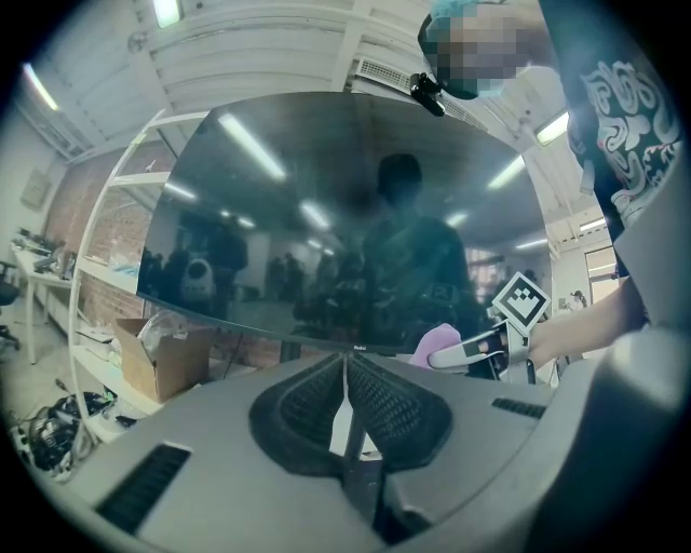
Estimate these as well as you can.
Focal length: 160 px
Q1. I need to know if the point at (435, 279) is closer than 56 centimetres to the camera. True or false?
A1. True.

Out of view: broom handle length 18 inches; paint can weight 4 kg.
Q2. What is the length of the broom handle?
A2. 18 inches

Q3. So how far away from us is the point at (449, 331) in this picture?
A3. 23.1 centimetres.

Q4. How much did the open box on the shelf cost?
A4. Can't tell from the photo

Q5. Of the spot at pixel (441, 344) and the whole screen at pixel (346, 205), which lies nearer to the camera?
A5. The spot at pixel (441, 344).

Q6. At what distance from the camera does the point at (393, 334) appear?
A6. 29.5 centimetres.

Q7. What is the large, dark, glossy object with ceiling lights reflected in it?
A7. A screen

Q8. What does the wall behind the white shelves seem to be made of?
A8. Brick

